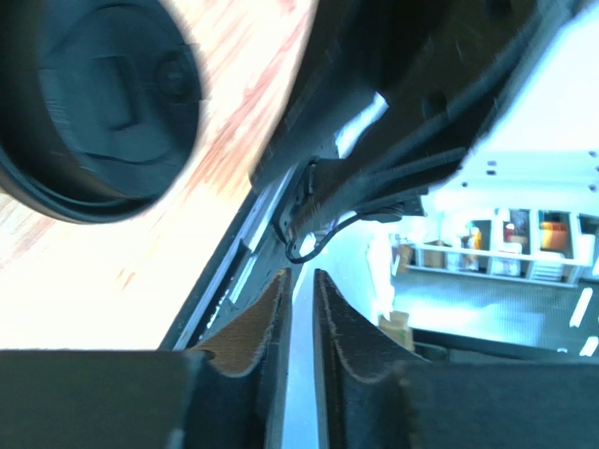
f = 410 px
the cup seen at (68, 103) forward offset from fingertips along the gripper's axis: 13 mm
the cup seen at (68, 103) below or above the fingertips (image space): above
